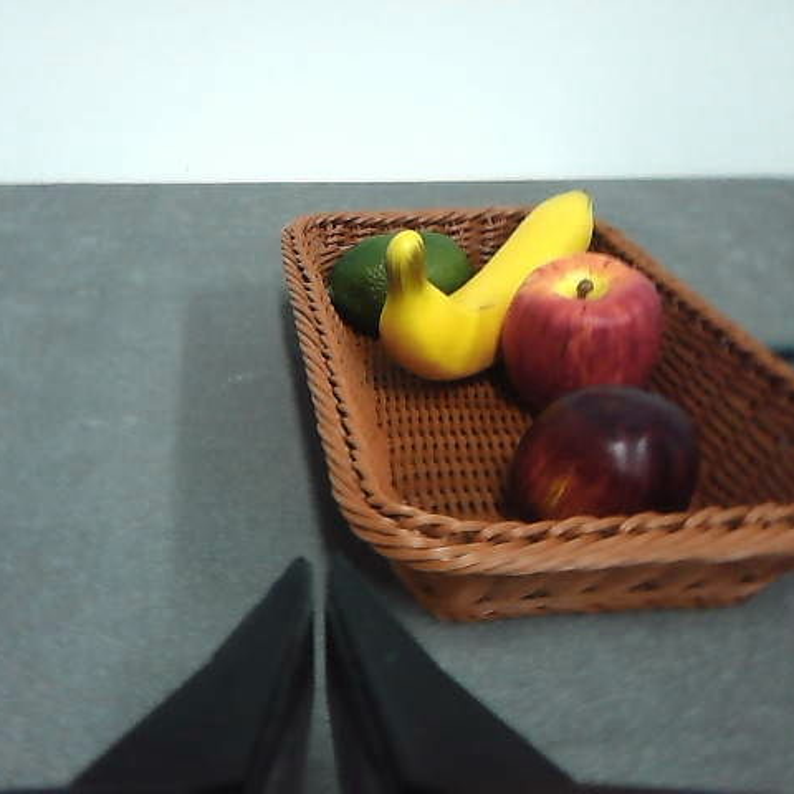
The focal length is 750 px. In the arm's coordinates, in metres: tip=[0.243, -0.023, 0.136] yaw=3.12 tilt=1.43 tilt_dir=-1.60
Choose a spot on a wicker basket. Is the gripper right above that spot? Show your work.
Wicker basket: pixel (356, 449)
Where the gripper would land: below the image
Offset right in the image ≈ 0.013 m
Offset up in the image ≈ 0.119 m
Image right, in the arm's axes = (cos(yaw), sin(yaw)) = (cos(3.12), sin(3.12)) = (-1.000, 0.022)
Image up, in the arm's axes = (-sin(yaw), cos(yaw)) = (-0.022, -1.000)
Move = offset right × image right + offset up × image up = 0.013 × (-1.000, 0.022) + 0.119 × (-0.022, -1.000) = (-0.016, -0.119) m
Target = tip + move = (0.243, -0.023) + (-0.016, -0.119) = (0.227, -0.142) m
Distance to move = √((-0.016)² + (-0.119)²) = 0.120 m
Lined up (within 0.02 m)? 0.120 ≥ 0.02, so no
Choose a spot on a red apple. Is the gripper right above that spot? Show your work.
Red apple: pixel (583, 326)
Where the gripper would land: below the image
Offset right in the image ≈ 0.113 m
Offset up in the image ≈ 0.201 m
Image right, in the arm's axes = (cos(yaw), sin(yaw)) = (cos(3.12), sin(3.12)) = (-1.000, 0.022)
Image up, in the arm's axes = (-sin(yaw), cos(yaw)) = (-0.022, -1.000)
Move = offset right × image right + offset up × image up = 0.113 × (-1.000, 0.022) + 0.201 × (-0.022, -1.000) = (-0.117, -0.199) m
Target = tip + move = (0.243, -0.023) + (-0.117, -0.199) = (0.126, -0.222) m
Distance to move = √((-0.117)² + (-0.199)²) = 0.231 m
Lined up (within 0.02 m)? 0.231 ≥ 0.02, so no
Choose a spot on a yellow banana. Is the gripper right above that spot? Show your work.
Yellow banana: pixel (482, 298)
Where the gripper would land: below the image
Offset right in the image ≈ 0.082 m
Offset up in the image ≈ 0.261 m
Image right, in the arm's axes = (cos(yaw), sin(yaw)) = (cos(3.12), sin(3.12)) = (-1.000, 0.022)
Image up, in the arm's axes = (-sin(yaw), cos(yaw)) = (-0.022, -1.000)
Move = offset right × image right + offset up × image up = 0.082 × (-1.000, 0.022) + 0.261 × (-0.022, -1.000) = (-0.088, -0.259) m
Target = tip + move = (0.243, -0.023) + (-0.088, -0.259) = (0.155, -0.282) m
Distance to move = √((-0.088)² + (-0.259)²) = 0.274 m
Lined up (within 0.02 m)? 0.274 ≥ 0.02, so no
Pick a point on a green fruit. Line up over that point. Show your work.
Green fruit: pixel (368, 280)
Where the gripper would land: below the image
Offset right in the image ≈ 0.028 m
Offset up in the image ≈ 0.293 m
Image right, in the arm's axes = (cos(yaw), sin(yaw)) = (cos(3.12), sin(3.12)) = (-1.000, 0.022)
Image up, in the arm's axes = (-sin(yaw), cos(yaw)) = (-0.022, -1.000)
Move = offset right × image right + offset up × image up = 0.028 × (-1.000, 0.022) + 0.293 × (-0.022, -1.000) = (-0.034, -0.292) m
Target = tip + move = (0.243, -0.023) + (-0.034, -0.292) = (0.209, -0.315) m
Distance to move = √((-0.034)² + (-0.292)²) = 0.294 m
Lined up to begin with (within 0.02 m)? 0.294 ≥ 0.02, so no
